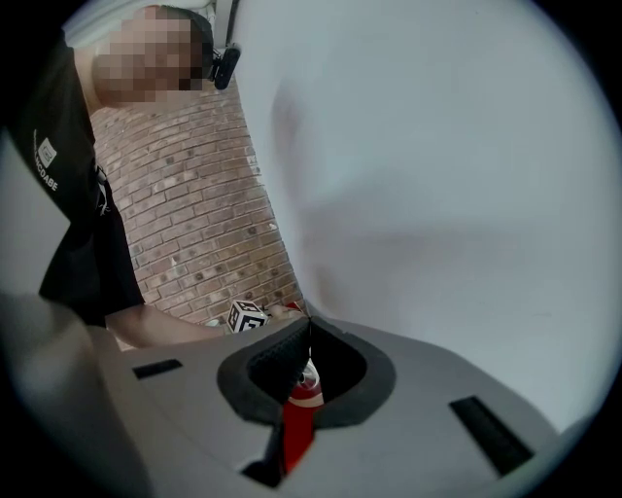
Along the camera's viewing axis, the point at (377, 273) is 11 inches out.
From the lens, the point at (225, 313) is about 25 inches away.
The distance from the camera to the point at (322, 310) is 25 inches.
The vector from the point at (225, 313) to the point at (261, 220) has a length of 20 inches.
